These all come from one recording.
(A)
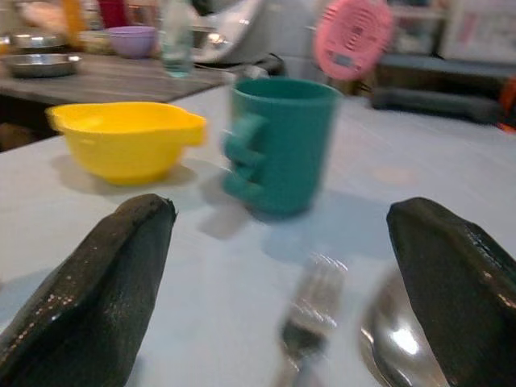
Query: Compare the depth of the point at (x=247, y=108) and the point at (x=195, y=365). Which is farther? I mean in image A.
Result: point at (x=247, y=108)
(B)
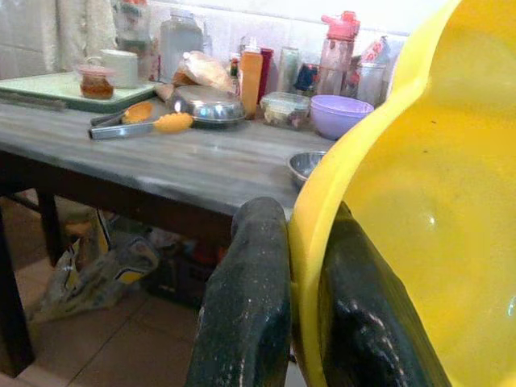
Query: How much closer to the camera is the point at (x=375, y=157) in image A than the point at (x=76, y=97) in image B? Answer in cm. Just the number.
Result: 30.1
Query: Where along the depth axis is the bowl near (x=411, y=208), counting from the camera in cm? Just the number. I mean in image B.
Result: 13.0
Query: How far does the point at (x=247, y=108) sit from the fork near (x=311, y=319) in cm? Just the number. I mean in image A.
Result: 13.1
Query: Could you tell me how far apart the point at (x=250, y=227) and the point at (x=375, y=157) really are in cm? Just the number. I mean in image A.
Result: 20.8
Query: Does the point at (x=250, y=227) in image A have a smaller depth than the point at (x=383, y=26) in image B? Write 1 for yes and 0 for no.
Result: 1
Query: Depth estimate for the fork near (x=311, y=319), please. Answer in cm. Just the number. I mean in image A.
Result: 16.6
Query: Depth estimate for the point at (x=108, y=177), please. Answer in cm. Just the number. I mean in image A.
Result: 27.7
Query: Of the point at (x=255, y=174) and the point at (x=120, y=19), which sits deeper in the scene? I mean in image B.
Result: point at (x=120, y=19)
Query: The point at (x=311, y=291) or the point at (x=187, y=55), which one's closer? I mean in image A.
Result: point at (x=311, y=291)
